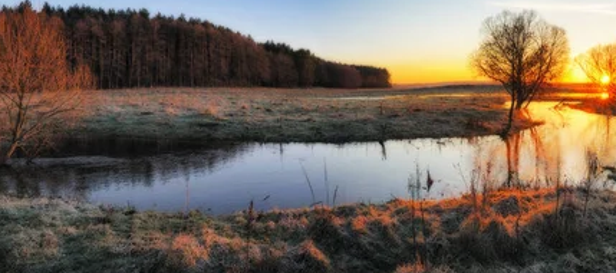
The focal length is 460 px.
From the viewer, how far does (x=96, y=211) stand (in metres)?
10.6

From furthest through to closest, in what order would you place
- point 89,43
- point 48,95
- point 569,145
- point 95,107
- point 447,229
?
point 89,43 > point 95,107 > point 569,145 > point 48,95 > point 447,229

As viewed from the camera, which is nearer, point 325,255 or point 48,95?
point 325,255

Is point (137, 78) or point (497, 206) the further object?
point (137, 78)

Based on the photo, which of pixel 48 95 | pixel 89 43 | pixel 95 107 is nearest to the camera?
pixel 48 95

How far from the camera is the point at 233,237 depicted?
28.2 feet

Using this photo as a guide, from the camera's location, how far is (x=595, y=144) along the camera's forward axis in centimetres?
2470

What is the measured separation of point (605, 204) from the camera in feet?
31.4

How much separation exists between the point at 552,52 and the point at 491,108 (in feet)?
23.8

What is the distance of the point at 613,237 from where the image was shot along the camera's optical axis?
26.8 feet

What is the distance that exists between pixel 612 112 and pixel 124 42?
68.5 metres

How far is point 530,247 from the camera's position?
7.72m

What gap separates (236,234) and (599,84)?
37.0 m

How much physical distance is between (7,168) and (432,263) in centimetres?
1762

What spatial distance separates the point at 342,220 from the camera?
30.0ft

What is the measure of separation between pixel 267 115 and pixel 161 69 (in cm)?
4989

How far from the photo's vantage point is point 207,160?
20336 mm

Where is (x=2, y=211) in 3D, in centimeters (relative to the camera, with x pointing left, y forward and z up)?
(640, 968, -158)

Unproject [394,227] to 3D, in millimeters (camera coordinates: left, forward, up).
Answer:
(-1661, 8776, -1761)

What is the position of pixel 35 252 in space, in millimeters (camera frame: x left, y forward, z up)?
(4472, 7552, -1899)

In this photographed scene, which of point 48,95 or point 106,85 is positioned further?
point 106,85

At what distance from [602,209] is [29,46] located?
1822 centimetres

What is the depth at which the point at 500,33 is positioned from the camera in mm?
34763
